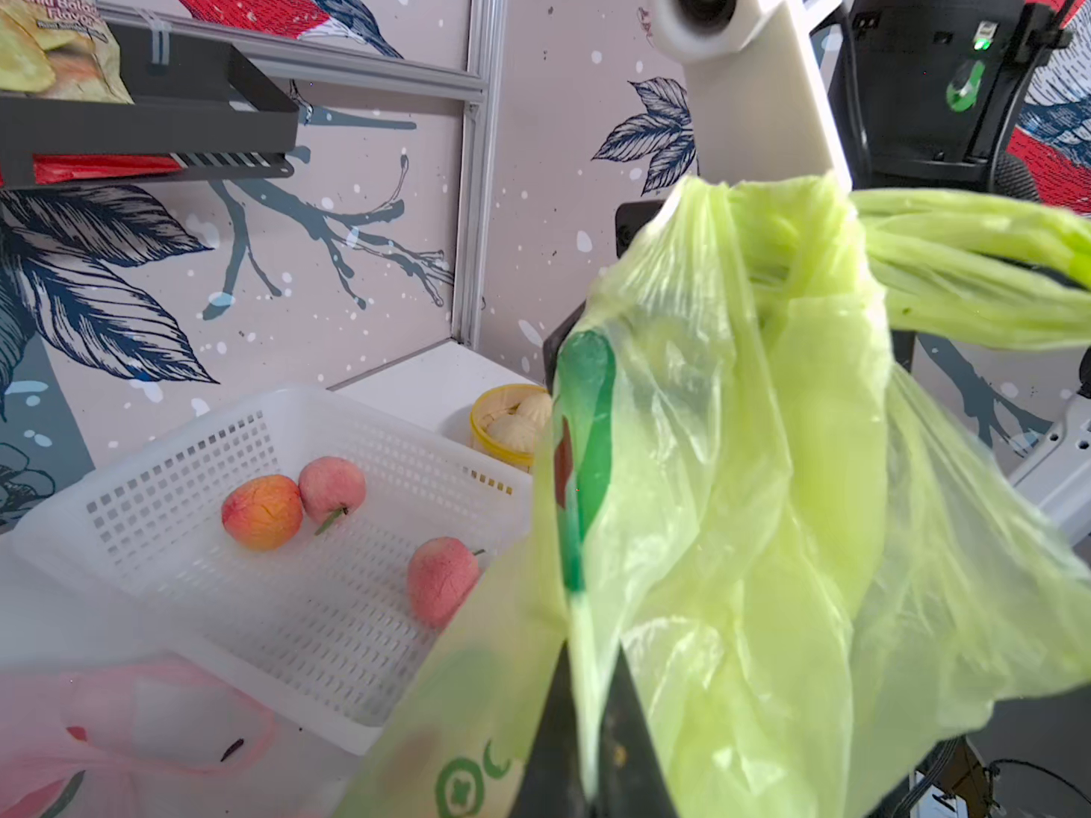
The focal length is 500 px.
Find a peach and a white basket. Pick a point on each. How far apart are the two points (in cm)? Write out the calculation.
Peach: pixel (264, 504), depth ≈ 47.5 cm
White basket: pixel (294, 619), depth ≈ 44.9 cm
Difference across the image ≈ 10.0 cm
Depth difference = 47.5 − 44.9 = 2.6 cm
Total distance = √(difference across the image² + depth difference²) = √(10.0² + 2.6²) = 10.3 cm
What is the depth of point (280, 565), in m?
0.492
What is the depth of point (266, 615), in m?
0.448
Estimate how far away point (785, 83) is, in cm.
14.3
